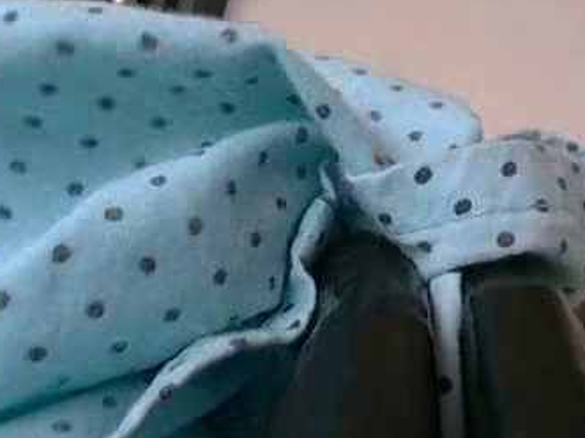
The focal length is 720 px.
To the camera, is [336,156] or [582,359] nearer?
[582,359]

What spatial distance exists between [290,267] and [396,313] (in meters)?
0.019

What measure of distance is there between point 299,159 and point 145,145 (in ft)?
0.062

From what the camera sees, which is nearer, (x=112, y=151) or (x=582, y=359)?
(x=582, y=359)

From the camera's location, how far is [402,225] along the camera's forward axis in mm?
77

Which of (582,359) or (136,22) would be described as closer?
(582,359)

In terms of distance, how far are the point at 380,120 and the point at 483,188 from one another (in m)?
0.017

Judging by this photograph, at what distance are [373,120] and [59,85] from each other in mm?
37

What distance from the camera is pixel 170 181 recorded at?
83 mm

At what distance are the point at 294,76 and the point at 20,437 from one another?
4.9 centimetres

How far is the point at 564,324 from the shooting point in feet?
0.213

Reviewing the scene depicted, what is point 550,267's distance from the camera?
0.249ft

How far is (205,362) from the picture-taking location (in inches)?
3.08

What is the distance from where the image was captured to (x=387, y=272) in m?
0.073

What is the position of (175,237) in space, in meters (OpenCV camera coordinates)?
(-0.013, 0.002, 0.082)

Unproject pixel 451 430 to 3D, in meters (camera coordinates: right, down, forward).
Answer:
(0.015, 0.020, 0.068)

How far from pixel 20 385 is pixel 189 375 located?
1.8 centimetres

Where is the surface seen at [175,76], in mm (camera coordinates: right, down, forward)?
(-13, -17, 86)

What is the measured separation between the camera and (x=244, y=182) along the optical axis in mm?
84

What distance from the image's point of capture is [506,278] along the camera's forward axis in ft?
0.237

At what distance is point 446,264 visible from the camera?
75 millimetres
